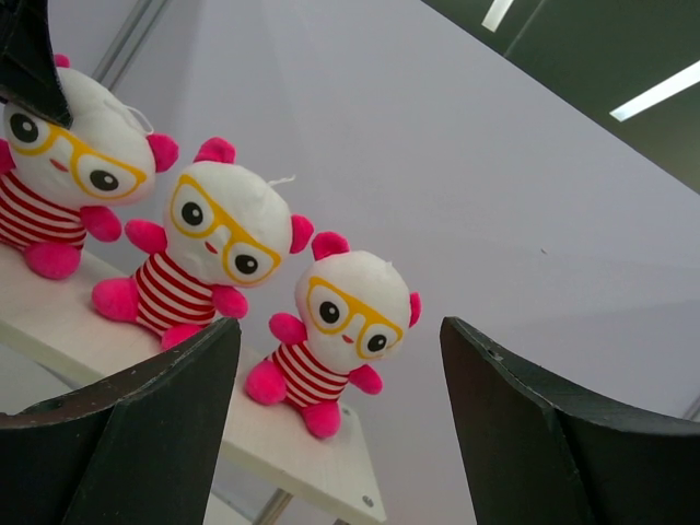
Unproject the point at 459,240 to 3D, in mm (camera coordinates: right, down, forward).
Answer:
(196, -46, 763)

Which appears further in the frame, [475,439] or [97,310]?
[97,310]

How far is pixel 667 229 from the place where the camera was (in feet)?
2.469

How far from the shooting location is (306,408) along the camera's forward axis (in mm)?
450

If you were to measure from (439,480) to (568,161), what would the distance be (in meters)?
0.625

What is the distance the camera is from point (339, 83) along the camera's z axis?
2.465ft

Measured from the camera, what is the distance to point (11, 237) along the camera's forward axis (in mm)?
381

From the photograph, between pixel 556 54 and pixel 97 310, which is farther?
pixel 556 54

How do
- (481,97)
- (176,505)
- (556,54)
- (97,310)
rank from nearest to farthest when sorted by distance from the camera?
1. (176,505)
2. (97,310)
3. (481,97)
4. (556,54)

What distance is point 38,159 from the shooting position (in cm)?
34.0

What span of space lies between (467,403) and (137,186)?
0.368 metres

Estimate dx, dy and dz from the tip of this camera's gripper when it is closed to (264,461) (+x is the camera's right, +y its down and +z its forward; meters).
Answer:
(-0.067, 0.140, 0.201)

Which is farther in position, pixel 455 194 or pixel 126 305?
pixel 455 194

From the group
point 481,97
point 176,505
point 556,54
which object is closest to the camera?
point 176,505

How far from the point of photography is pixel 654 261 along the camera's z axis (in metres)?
0.758

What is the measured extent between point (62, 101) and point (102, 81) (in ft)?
1.662

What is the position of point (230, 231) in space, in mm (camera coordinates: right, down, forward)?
(-102, -30, 367)

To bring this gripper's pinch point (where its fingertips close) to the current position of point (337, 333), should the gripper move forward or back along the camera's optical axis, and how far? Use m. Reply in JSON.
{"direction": "forward", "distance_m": 0.255}

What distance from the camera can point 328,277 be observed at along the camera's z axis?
414 mm

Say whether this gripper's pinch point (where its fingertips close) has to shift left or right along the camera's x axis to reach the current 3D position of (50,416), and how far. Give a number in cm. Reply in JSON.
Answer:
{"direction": "left", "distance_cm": 4.4}

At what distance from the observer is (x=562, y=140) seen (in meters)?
0.743

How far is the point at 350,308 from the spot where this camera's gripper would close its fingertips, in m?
0.253

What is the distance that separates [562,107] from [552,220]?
0.195m

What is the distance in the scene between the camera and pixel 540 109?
2.425ft

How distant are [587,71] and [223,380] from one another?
1.374 m

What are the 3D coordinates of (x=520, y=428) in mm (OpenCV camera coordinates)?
(33, 31, 81)

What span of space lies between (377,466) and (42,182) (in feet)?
2.300
